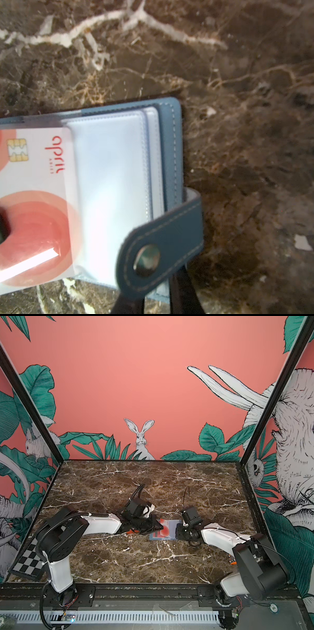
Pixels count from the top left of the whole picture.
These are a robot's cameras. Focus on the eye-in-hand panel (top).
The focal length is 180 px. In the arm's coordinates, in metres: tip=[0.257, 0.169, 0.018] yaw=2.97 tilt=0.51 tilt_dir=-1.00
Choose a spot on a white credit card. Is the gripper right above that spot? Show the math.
White credit card: pixel (20, 174)
Where the gripper would land: (158, 254)
Error right in the picture ≈ -0.069 m
Error up in the picture ≈ 0.044 m
Picture right, in the arm's axes = (cos(yaw), sin(yaw)) = (cos(2.97), sin(2.97)) = (-0.985, 0.171)
Picture up, in the arm's axes = (-sin(yaw), cos(yaw)) = (-0.171, -0.985)
Move = error right · picture right + error up · picture up = -0.069 · (-0.985, 0.171) + 0.044 · (-0.171, -0.985) = (0.060, -0.055) m
Target = tip + move = (0.257, 0.169) + (0.060, -0.055) = (0.317, 0.114) m
Distance to move = √(0.060² + (-0.055)²) = 0.081 m
Lined up (within 0.02 m)? 0.081 ≥ 0.02, so no
